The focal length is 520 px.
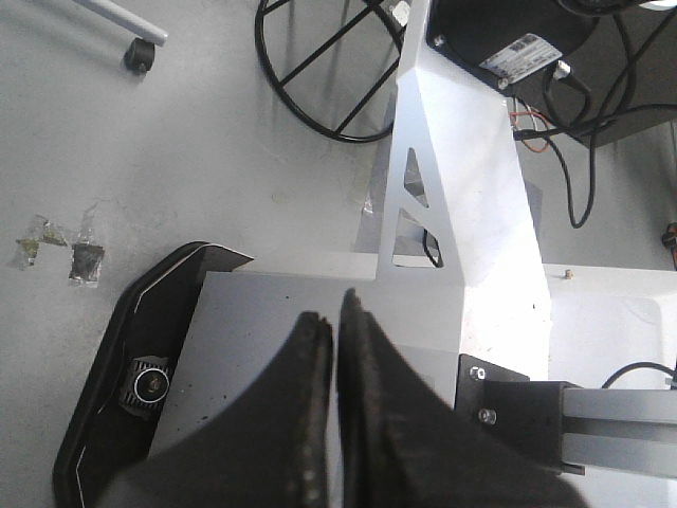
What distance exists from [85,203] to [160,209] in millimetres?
133

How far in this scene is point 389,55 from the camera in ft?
4.903

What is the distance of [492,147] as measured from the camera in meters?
0.459

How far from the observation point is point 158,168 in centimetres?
103.8

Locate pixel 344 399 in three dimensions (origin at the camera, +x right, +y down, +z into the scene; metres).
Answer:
(0.001, 0.036, 0.111)

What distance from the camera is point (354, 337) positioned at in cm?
11.1

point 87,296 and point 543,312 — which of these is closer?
point 543,312

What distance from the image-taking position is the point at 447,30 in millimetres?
413

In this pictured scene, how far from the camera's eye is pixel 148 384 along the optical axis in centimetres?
77.7

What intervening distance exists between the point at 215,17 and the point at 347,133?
16.27 inches

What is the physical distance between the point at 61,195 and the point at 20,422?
14.94 inches

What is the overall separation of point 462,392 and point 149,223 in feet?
2.634

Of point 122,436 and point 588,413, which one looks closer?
point 588,413

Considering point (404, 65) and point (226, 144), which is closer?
point (404, 65)

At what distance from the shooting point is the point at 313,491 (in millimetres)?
62

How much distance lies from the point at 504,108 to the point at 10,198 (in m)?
0.818

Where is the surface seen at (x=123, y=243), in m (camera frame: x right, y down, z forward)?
(-0.400, 0.025, 0.965)

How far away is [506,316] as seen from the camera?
0.521m

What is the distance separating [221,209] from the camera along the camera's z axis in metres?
1.095

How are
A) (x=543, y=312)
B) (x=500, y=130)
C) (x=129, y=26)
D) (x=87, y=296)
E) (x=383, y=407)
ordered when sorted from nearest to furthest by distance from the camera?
(x=383, y=407) < (x=500, y=130) < (x=543, y=312) < (x=87, y=296) < (x=129, y=26)

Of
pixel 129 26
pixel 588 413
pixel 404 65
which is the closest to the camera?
pixel 588 413

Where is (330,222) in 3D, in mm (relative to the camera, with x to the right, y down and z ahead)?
(-21, -19, 1250)

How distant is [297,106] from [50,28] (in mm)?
531
